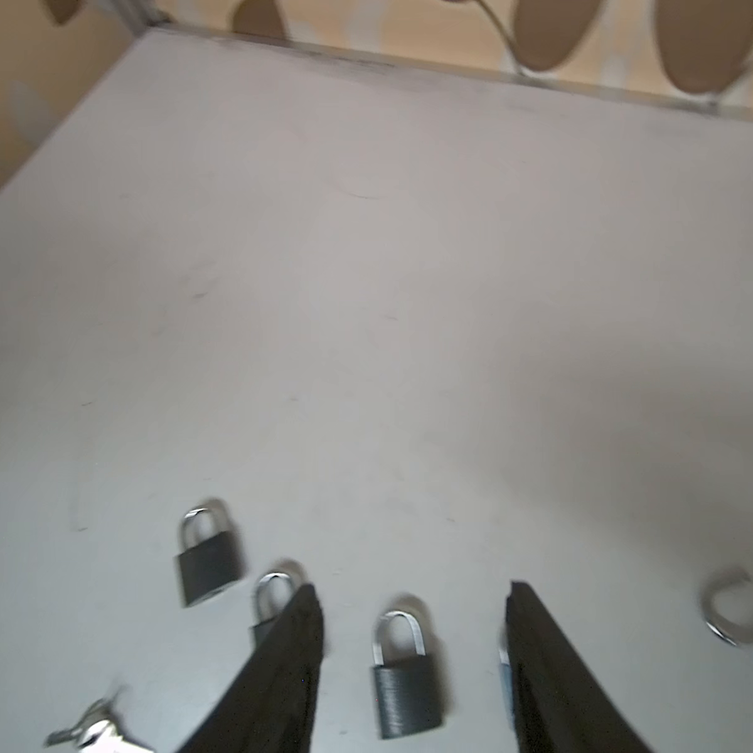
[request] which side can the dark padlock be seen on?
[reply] Left
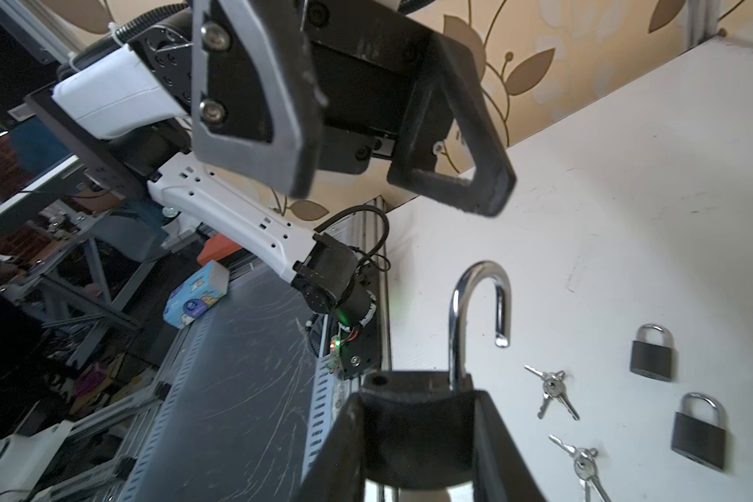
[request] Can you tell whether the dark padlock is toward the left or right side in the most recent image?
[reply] Right
